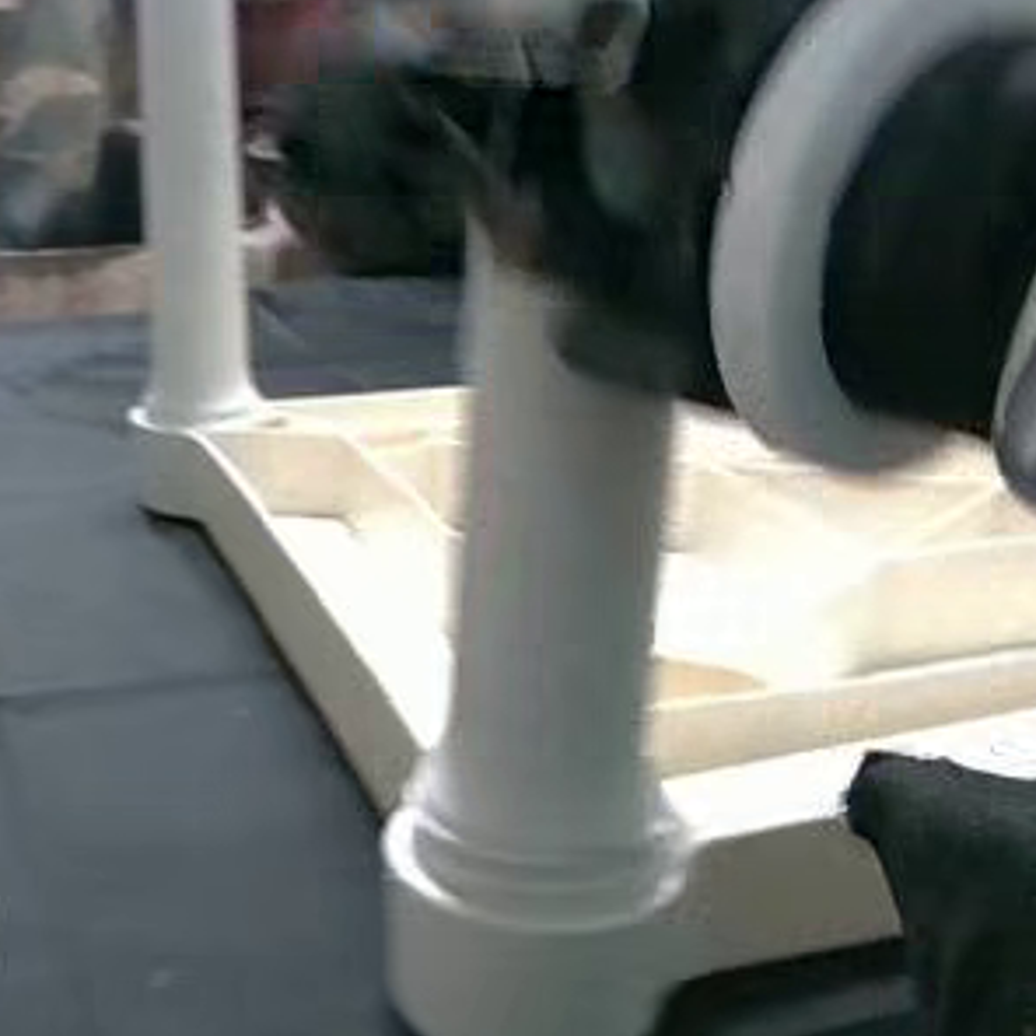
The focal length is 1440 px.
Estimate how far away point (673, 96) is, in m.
0.156
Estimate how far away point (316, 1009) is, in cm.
27.3
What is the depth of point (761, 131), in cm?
15.5
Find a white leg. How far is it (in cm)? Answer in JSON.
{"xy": [190, 85], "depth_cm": 48.3}
